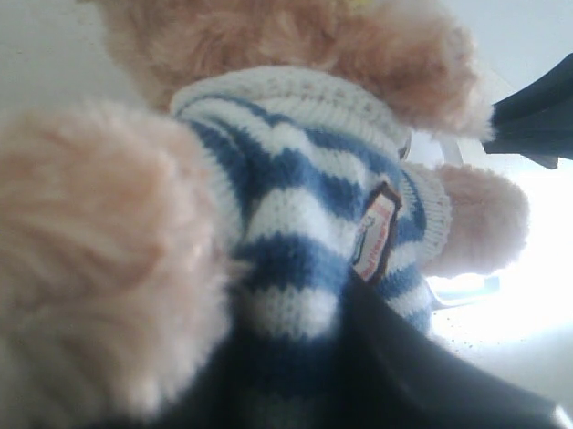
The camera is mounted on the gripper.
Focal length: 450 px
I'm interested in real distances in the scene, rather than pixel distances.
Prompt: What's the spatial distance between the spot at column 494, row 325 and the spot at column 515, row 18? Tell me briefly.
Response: roughly 59.7 cm

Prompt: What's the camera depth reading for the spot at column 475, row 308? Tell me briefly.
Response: Roughly 48.6 cm from the viewpoint.

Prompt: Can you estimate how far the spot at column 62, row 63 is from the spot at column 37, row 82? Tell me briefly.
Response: Estimated: 1.9 cm.

